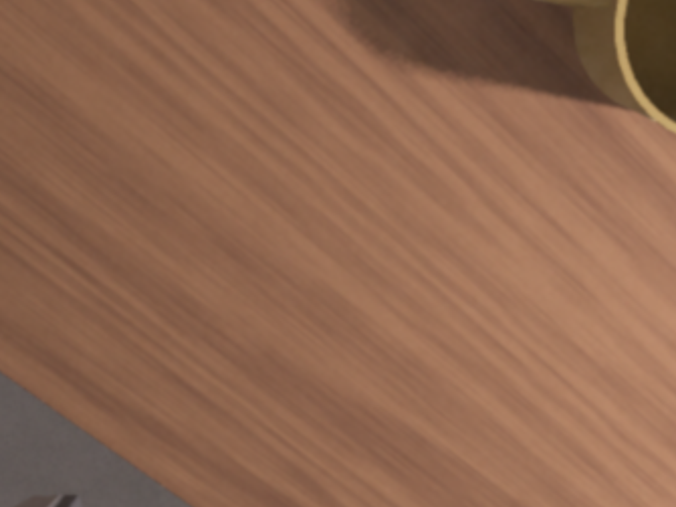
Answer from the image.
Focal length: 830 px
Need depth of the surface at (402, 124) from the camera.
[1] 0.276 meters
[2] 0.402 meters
2
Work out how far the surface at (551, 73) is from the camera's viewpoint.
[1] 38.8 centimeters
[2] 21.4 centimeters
1
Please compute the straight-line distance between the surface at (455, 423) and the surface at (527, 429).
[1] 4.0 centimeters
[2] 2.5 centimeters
1
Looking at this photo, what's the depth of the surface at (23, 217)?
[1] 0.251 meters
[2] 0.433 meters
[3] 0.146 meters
2
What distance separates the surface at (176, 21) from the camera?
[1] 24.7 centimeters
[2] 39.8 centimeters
2
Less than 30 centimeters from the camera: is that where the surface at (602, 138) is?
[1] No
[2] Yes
1
